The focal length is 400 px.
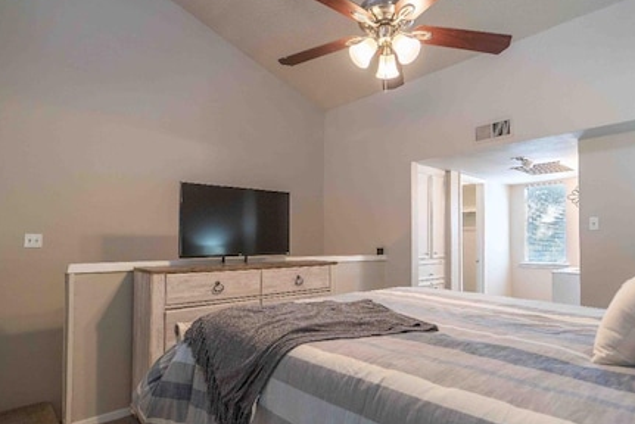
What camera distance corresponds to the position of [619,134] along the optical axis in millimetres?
2796

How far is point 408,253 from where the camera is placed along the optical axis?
12.8ft

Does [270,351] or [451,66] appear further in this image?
[451,66]

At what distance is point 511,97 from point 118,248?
3372 millimetres

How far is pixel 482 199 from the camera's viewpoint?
5304 millimetres

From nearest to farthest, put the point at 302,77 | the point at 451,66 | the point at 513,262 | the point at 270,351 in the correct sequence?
the point at 270,351
the point at 451,66
the point at 302,77
the point at 513,262

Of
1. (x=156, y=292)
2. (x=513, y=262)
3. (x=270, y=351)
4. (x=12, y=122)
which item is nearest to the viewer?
(x=270, y=351)

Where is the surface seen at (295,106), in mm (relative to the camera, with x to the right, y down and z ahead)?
(-225, -1162, 4546)

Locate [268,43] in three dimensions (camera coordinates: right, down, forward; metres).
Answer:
(-0.44, -1.57, 3.86)

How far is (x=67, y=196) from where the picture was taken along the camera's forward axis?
3.18 metres

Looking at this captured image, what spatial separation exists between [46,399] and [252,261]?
5.80ft

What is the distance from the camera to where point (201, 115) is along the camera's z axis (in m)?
3.83

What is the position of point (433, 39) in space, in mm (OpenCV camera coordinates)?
(630, -924, 2147)

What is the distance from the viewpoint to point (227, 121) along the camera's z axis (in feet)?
13.1

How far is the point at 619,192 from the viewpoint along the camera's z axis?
2817 millimetres

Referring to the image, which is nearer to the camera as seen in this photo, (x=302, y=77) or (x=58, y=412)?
(x=58, y=412)

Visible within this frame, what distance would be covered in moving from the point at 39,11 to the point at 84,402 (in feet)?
9.07

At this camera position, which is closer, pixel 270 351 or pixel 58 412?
pixel 270 351

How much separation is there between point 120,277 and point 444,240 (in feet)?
9.91

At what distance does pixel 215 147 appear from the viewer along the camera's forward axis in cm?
391

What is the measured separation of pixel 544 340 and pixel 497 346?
18 cm

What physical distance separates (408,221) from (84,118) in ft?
9.42

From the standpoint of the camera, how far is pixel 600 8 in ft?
8.72
